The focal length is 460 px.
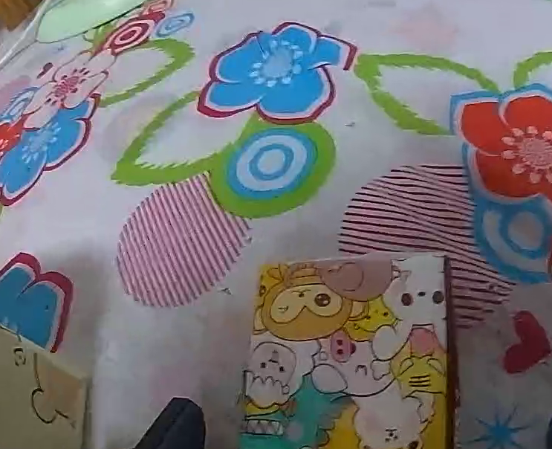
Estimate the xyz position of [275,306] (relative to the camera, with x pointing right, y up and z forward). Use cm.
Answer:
(0.0, -2.1, 11.6)

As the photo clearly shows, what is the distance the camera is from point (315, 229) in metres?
0.155

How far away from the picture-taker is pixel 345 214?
15.5 centimetres

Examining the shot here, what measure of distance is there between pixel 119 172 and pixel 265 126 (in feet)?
0.229

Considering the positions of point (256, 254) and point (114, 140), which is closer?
point (256, 254)

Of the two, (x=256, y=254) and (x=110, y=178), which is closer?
(x=256, y=254)

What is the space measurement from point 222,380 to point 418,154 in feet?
0.346

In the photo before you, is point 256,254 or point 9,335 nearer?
point 9,335

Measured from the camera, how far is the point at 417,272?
0.110m

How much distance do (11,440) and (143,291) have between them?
2.88 inches

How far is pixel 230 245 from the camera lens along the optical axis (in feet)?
0.526

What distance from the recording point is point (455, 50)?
0.651ft

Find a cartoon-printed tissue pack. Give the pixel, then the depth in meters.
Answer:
[349,406], 0.095 meters

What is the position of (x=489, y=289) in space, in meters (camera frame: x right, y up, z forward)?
(0.064, -0.019, 0.126)

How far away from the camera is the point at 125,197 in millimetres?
190

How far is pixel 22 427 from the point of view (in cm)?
10.3

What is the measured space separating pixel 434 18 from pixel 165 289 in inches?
7.51

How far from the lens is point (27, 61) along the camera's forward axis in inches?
13.06
